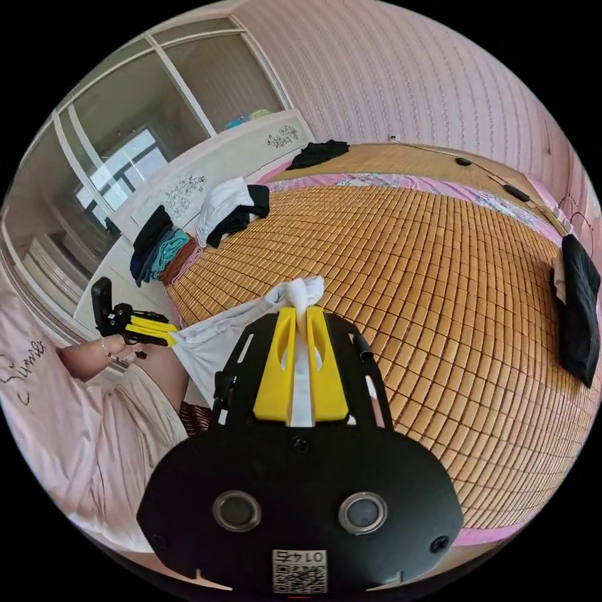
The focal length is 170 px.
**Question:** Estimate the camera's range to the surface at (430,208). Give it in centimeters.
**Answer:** 42.4

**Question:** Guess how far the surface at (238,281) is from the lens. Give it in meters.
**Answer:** 0.536

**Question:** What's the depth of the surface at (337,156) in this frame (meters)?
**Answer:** 1.050

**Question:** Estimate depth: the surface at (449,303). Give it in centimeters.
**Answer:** 27.2

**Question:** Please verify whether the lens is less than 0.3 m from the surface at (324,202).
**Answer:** No.

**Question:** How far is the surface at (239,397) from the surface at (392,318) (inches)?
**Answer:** 12.2

